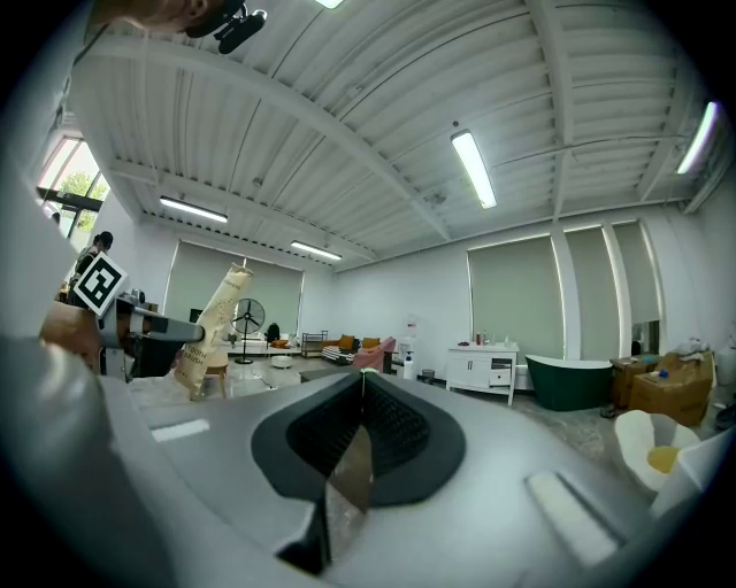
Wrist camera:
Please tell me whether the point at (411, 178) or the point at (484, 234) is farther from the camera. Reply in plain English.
The farther one is the point at (484, 234).
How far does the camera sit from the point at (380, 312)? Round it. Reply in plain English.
Close to 4.1 metres.
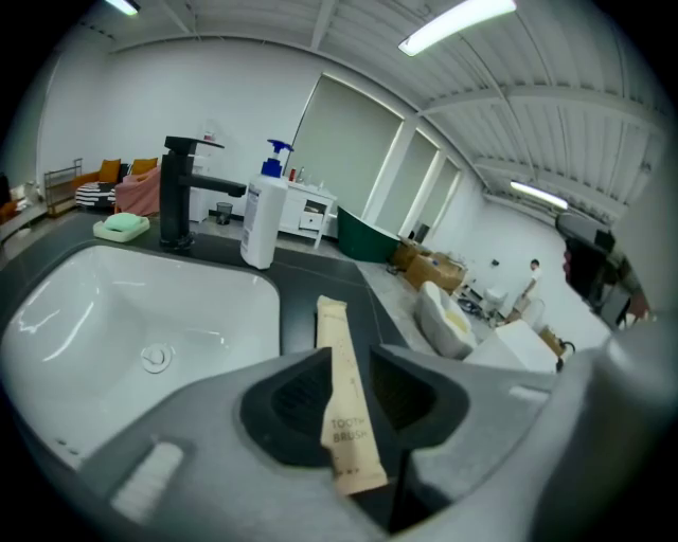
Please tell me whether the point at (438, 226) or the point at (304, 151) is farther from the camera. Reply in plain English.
The farther one is the point at (438, 226).
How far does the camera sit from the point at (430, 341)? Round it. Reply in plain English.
Close to 1.4 metres.
